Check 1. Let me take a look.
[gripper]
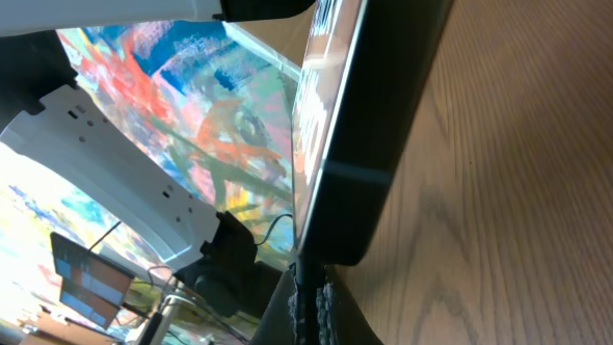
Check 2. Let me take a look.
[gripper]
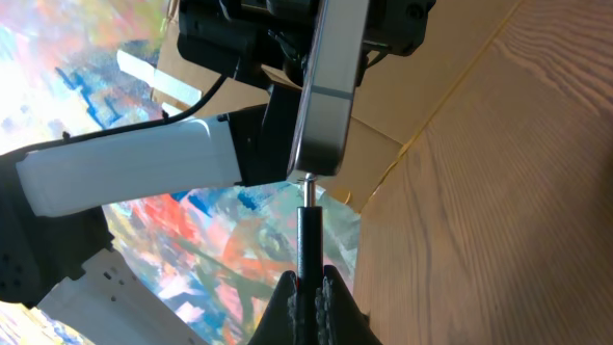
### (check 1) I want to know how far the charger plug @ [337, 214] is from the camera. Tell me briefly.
Looks like 7.6 cm.

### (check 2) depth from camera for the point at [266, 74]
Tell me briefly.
Roughly 26.0 cm from the viewpoint.

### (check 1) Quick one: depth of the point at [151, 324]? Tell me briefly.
Around 146.1 cm.

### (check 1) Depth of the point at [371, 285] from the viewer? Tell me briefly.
Approximately 34.6 cm.

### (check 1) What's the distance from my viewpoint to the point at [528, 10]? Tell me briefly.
It's roughly 35.5 cm from the lens.

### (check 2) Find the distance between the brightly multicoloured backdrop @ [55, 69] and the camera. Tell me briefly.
I'd estimate 85.6 cm.

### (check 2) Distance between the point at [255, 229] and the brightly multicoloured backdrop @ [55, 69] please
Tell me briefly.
They're about 67.6 cm apart.

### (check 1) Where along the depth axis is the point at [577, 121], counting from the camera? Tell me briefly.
Depth: 24.0 cm.

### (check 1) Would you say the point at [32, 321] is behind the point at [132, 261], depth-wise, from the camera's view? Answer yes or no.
yes

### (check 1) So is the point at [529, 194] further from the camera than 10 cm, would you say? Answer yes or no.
yes

